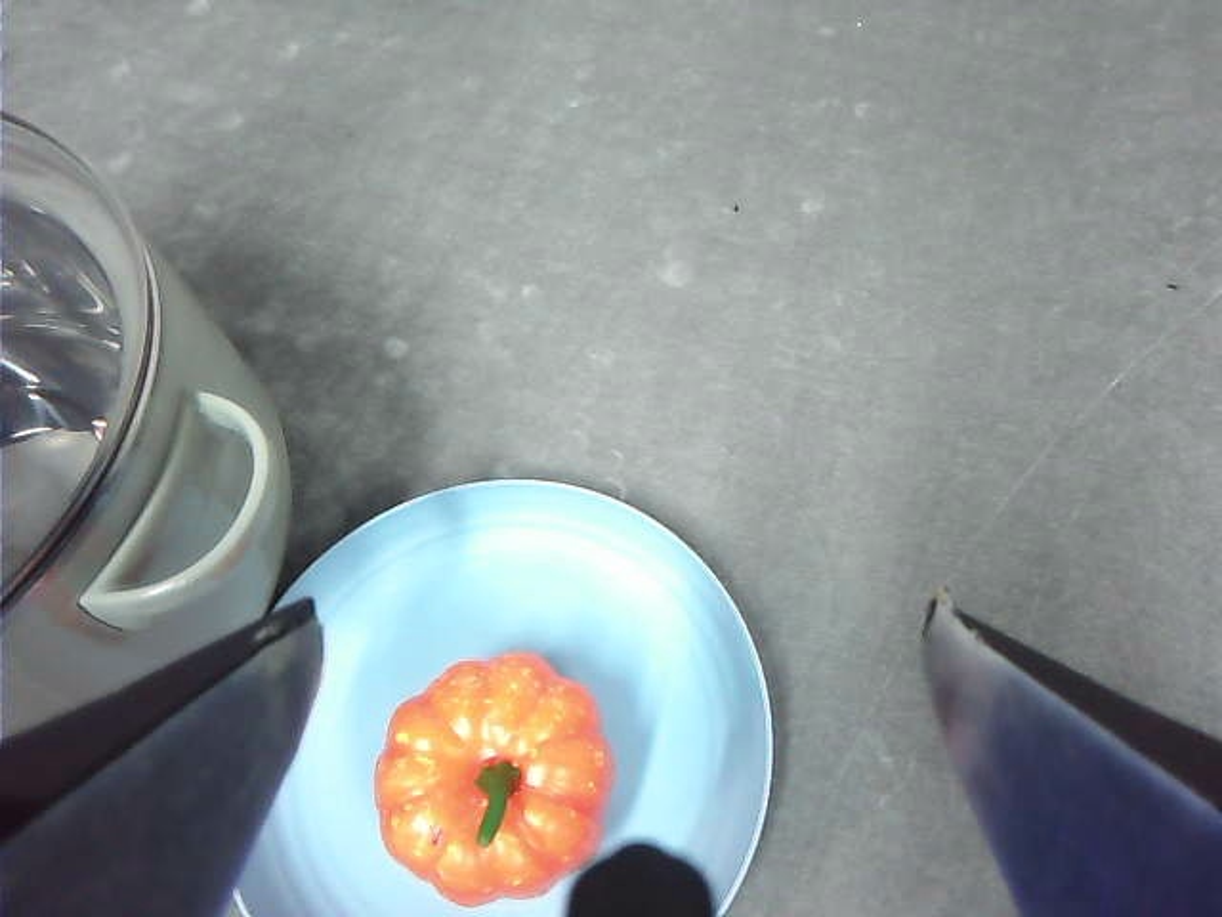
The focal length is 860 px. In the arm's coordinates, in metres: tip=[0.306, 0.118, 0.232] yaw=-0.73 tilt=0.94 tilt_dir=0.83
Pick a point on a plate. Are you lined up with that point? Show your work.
Plate: pixel (573, 574)
Going straight down, the gripper lands at: (608, 843)
Gap right in the image ≈ -0.016 m
Gap up in the image ≈ 0.101 m
Image right, in the arm's axes = (cos(yaw), sin(yaw)) = (cos(-0.73), sin(-0.73)) = (0.745, -0.667)
Image up, in the arm's axes = (-sin(yaw), cos(yaw)) = (0.667, 0.745)
Move = gap right × image right + gap up × image up = -0.016 × (0.745, -0.667) + 0.101 × (0.667, 0.745) = (0.055, 0.086) m
New position = tip + move = (0.306, 0.118) + (0.055, 0.086) = (0.361, 0.204) m
Distance to move = √(0.055² + 0.086²) = 0.102 m
Lined up (within 0.02 m)? 0.102 ≥ 0.02, so no
